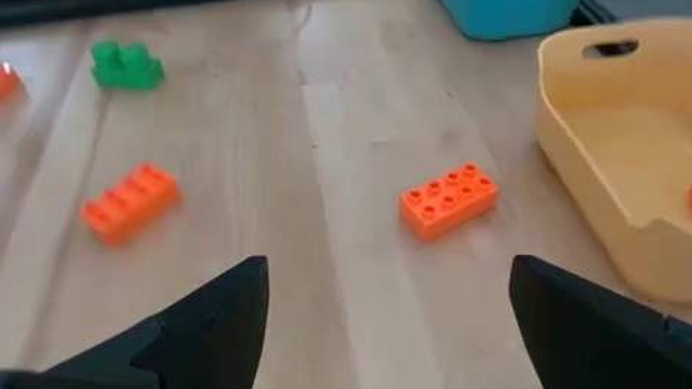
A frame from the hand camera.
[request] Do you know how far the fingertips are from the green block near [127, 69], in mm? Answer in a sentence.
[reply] Distance is 427 millimeters.
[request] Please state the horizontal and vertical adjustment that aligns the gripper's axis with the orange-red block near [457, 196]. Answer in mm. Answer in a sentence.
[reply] Shift 66 millimeters right and 62 millimeters down.
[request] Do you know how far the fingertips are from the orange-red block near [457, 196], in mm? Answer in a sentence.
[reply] Distance is 227 millimeters.
